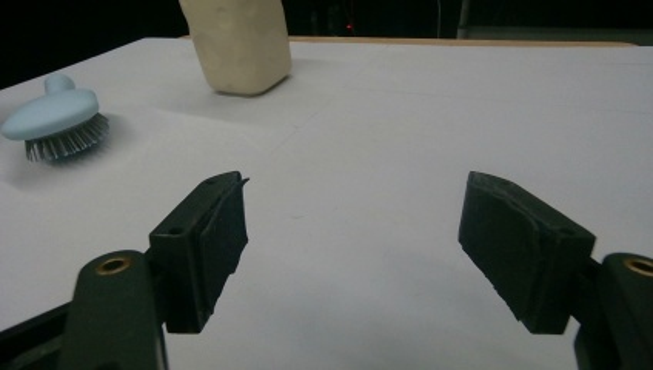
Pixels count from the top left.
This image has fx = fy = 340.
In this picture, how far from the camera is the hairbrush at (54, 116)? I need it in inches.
It's 10.1 in away.
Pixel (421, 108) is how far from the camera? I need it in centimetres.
Close to 29.0 cm.
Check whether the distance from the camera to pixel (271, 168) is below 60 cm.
yep
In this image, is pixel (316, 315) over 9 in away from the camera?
nope
